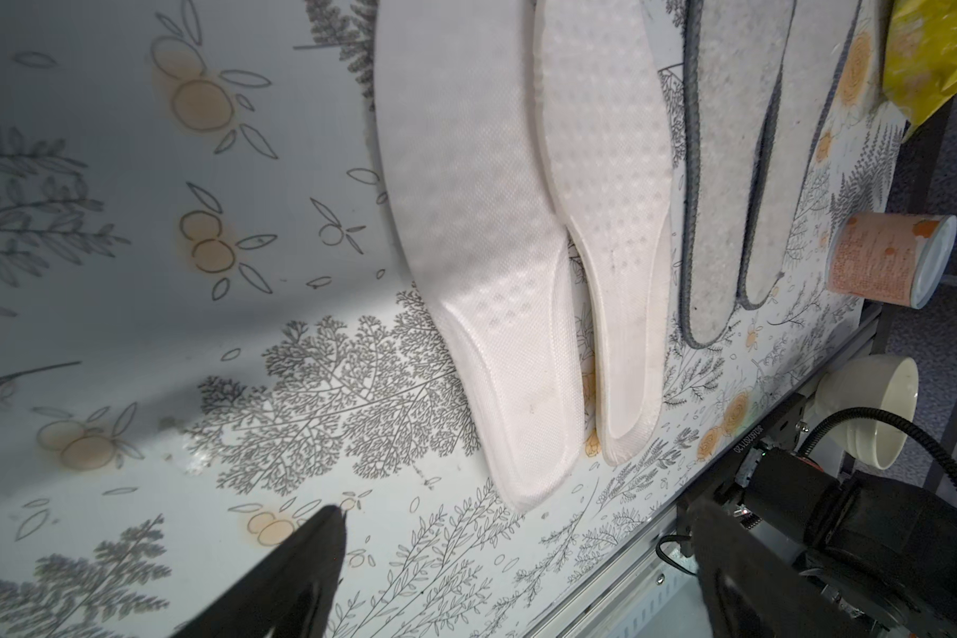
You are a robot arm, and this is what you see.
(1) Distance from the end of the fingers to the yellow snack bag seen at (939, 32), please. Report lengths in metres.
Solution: Around 0.402 metres, I'd say.
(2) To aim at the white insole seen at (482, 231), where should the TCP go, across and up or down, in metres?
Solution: The offset is 0.012 metres left and 0.053 metres up.
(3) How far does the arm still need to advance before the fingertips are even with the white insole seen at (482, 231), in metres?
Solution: Roughly 0.074 metres.
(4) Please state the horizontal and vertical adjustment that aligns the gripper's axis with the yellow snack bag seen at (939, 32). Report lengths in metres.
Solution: In the gripper's frame, pointing the fingers straight at the yellow snack bag seen at (939, 32) calls for a shift of 0.292 metres right and 0.141 metres up.
